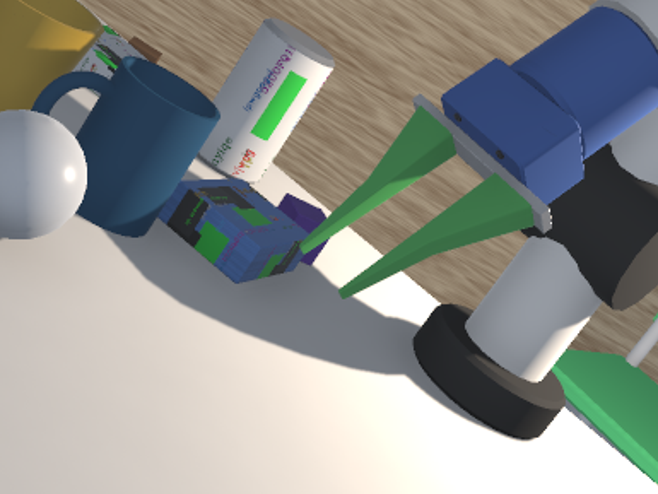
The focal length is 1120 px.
What's the distance from my viewpoint to the box @ column 235, row 228? Answer in inches.
28.1
Depth of the mug @ column 134, row 141 from the viewer? Answer in inches.
25.6
What depth does the camera see the can @ column 264, row 99 at? Answer in inches.
34.0
Find which of pixel column 94, row 23 and pixel column 392, row 299 lies farther from the camera.
pixel column 392, row 299
what is distance of pixel column 517, row 364 to the camera
Answer in inches.
30.3
Pick the nearer of pixel column 16, row 217 and pixel column 106, row 35.
pixel column 16, row 217
